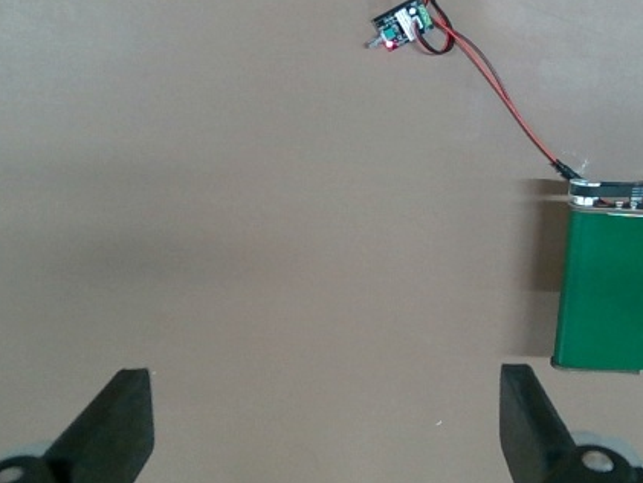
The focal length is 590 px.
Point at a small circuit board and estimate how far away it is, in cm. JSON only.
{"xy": [397, 26], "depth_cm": 56.5}
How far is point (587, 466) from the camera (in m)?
0.103
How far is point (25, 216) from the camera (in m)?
0.587
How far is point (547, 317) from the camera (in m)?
0.619
